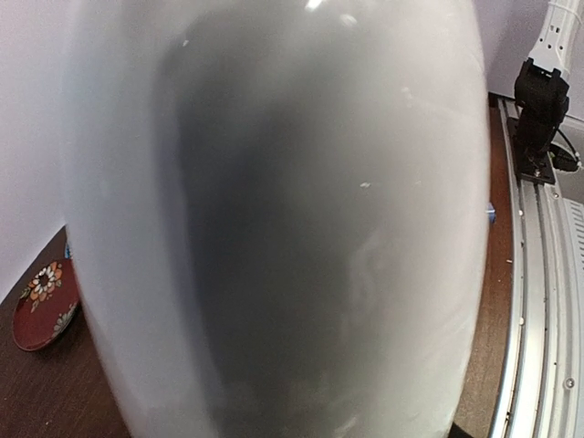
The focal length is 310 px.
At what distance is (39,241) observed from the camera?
450 mm

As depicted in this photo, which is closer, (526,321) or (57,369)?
(526,321)

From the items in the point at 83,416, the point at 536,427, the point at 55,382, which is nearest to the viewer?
the point at 536,427

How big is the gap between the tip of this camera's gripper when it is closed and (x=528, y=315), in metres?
0.283

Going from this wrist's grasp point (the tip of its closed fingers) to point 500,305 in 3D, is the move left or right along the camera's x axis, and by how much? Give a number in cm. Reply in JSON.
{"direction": "right", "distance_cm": 20.6}

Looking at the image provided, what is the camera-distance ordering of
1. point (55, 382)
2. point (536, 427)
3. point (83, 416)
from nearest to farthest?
point (536, 427)
point (83, 416)
point (55, 382)

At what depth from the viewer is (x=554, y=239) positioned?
29.8 centimetres

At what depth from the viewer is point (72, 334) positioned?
12.21 inches

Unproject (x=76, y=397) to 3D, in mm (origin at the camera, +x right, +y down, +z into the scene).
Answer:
(-256, 193, 251)

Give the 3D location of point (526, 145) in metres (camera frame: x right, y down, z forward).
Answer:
(0.370, -0.135, 0.394)

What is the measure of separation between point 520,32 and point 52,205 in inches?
39.97

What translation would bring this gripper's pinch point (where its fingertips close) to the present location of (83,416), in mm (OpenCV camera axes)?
(-238, 153, 142)

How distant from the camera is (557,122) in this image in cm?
32.6

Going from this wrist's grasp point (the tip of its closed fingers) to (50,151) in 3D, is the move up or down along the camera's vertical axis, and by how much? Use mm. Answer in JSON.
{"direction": "up", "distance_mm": 198}

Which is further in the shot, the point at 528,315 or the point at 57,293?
the point at 57,293

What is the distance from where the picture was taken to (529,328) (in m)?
0.238

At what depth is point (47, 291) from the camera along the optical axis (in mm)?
355

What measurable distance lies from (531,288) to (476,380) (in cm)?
12.5

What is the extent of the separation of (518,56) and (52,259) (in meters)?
1.005

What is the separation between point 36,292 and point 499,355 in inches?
24.25

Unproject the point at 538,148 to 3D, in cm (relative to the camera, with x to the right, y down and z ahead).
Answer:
(38.2, -12.8, 37.8)

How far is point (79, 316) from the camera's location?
32.7cm

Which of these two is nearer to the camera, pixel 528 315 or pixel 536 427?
pixel 536 427

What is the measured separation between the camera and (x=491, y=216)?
339 millimetres

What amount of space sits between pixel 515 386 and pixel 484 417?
0.043 metres

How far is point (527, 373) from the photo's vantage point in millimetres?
210

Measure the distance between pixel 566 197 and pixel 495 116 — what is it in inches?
9.89
